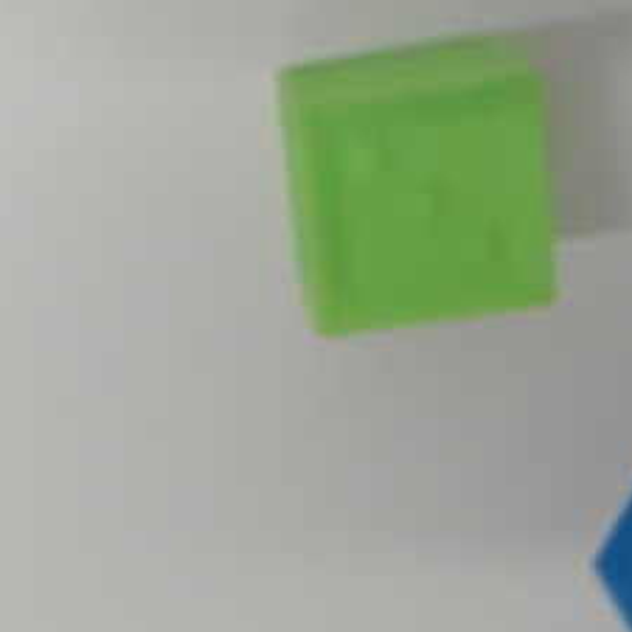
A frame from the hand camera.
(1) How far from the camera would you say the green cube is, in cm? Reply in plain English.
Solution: 31.2 centimeters or so.
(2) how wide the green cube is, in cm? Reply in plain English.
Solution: Roughly 5.6 centimeters.
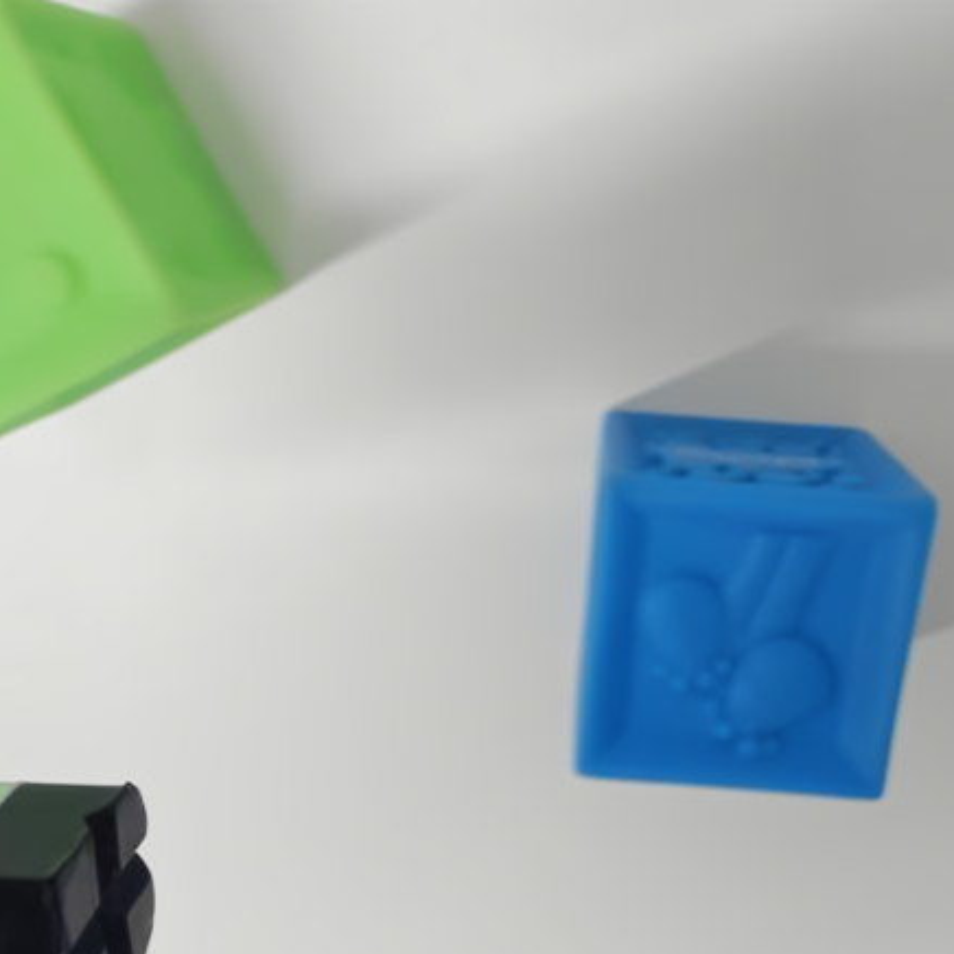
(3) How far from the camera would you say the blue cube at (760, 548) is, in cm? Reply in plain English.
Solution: 18.3 centimeters or so.
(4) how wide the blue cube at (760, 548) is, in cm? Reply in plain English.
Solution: Roughly 5.4 centimeters.
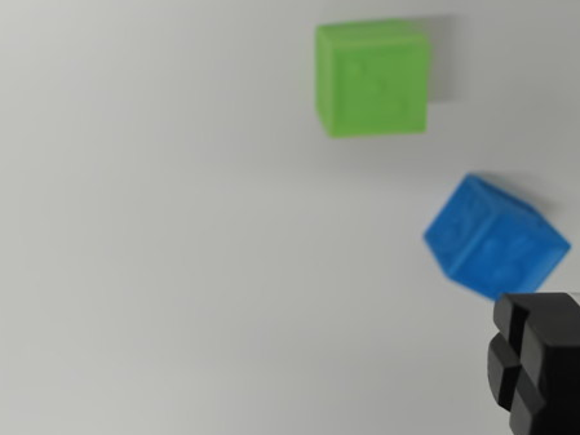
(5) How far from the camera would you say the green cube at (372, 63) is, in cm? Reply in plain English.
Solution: 35.7 centimeters or so.
